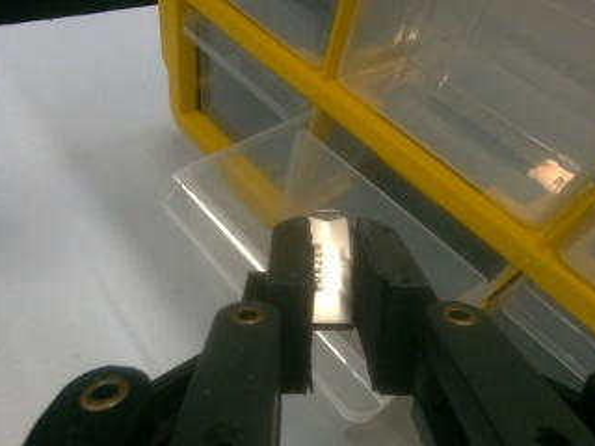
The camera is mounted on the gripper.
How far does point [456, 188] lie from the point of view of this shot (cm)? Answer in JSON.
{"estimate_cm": 16.7}

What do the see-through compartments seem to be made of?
They seem to be made of clear plastic.

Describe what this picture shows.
A black gripper holds a small white and silvery object with lettering on it above an open clear drawer of a yellow-framed storage unit.

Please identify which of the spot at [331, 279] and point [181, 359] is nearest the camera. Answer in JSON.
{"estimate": "spot at [331, 279]"}

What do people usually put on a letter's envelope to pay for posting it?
A postage stamp

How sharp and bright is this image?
Slightly soft and rather dim

